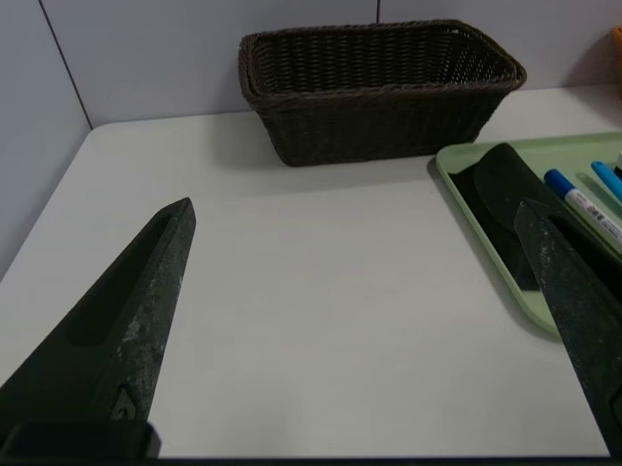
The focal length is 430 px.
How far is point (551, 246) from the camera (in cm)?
10.2
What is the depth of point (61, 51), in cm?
54.0
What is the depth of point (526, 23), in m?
0.580
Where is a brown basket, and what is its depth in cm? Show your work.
Location: (370, 92)
Opposite edges: (247, 101), (525, 78)
Size in the image = √((525 − 247)² + (101 − 78)²) = 279 px
Actual size ≈ 27.9 cm
Distance from the camera = focal length × actual size / size in the image = 430 × 27.9 / 279 = 43.0 cm
